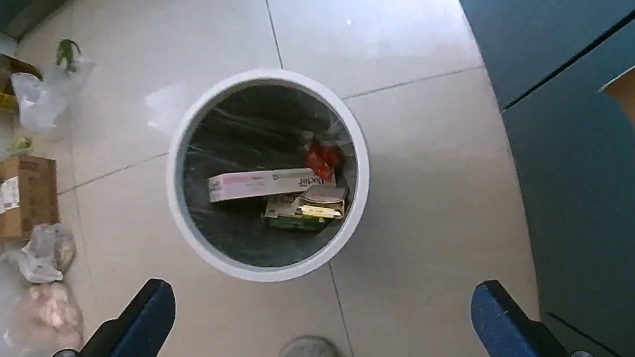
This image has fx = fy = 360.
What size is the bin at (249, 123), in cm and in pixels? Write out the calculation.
Actual span ≈ 23.8 cm
Opposite edges: (268, 69), (268, 281)
Apparent span = 281 − 69 = 212 px
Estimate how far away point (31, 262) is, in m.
0.61
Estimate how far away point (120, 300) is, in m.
0.68
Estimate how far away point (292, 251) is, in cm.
45.2
